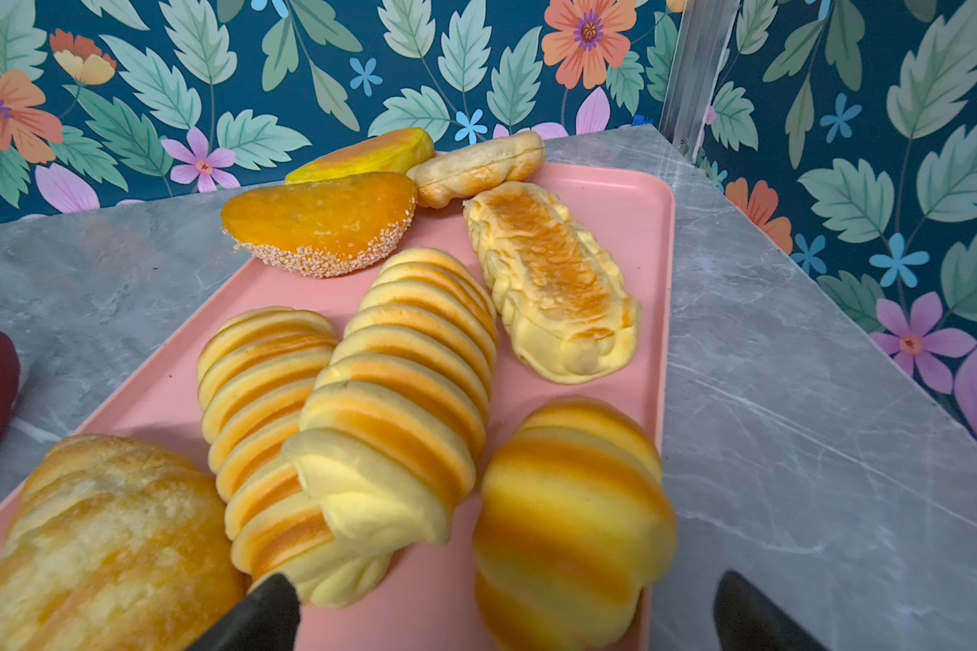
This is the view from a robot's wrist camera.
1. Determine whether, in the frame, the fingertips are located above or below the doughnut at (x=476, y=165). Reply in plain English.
In the frame, the fingertips are below the doughnut at (x=476, y=165).
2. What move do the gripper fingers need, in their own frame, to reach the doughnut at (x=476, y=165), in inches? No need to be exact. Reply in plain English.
Using the gripper's own axes, the move from the fingertips to the doughnut at (x=476, y=165) is 0 in left, 3 in up and 9 in forward.
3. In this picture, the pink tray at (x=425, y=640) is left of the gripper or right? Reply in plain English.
Horizontally, the pink tray at (x=425, y=640) is offset from the gripper to the left.
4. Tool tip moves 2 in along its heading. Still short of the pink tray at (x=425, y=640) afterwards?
Nope
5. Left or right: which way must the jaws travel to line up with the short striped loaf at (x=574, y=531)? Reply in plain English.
To bring the tool in line with the short striped loaf at (x=574, y=531), nudge it right.
